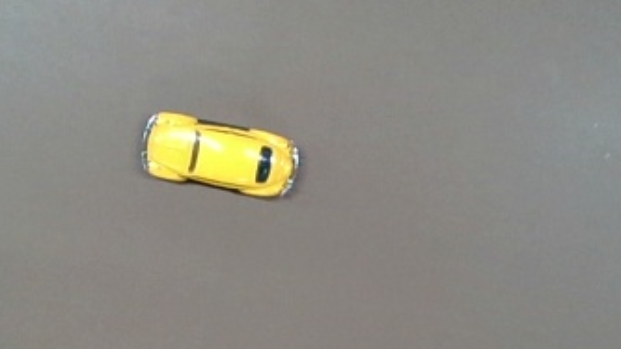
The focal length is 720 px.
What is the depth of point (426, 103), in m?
0.525
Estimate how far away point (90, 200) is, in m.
0.550
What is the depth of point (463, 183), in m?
0.530
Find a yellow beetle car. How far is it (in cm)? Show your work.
Pixel: (185, 148)
Edges: (142, 140), (297, 171)
Apparent size = √((297 − 142)² + (171 − 140)²) = 158 px
Actual size ≈ 11.4 cm
Depth = focal length × actual size / apparent size = 720 × 11.4 / 158 = 51.9 cm
